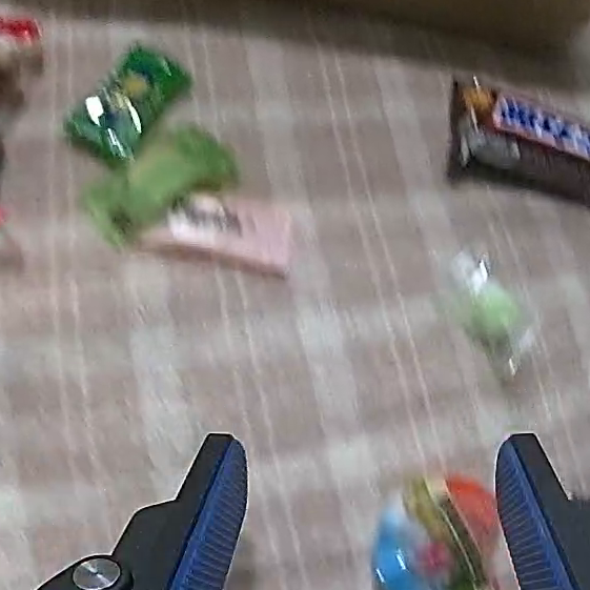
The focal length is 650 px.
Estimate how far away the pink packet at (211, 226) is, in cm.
19.4
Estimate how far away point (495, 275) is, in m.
0.216
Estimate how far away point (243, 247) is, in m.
0.186
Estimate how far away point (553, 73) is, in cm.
27.2
